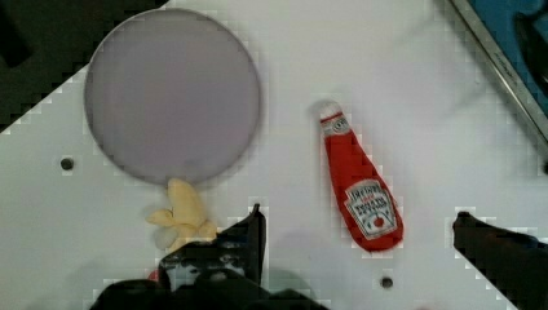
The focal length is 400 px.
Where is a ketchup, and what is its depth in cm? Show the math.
Position in the image: (366, 202)
Endpoints: (320, 113), (388, 248)
Apparent span = sqrt((388 - 320)^2 + (248 - 113)^2) = 151 px
Actual span: about 19.9 cm
Distance = focal length * actual span / apparent span = 400 * 19.9 / 151 = 52.7 cm
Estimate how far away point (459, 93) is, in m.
0.56
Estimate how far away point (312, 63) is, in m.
0.54
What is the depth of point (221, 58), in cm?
52.6
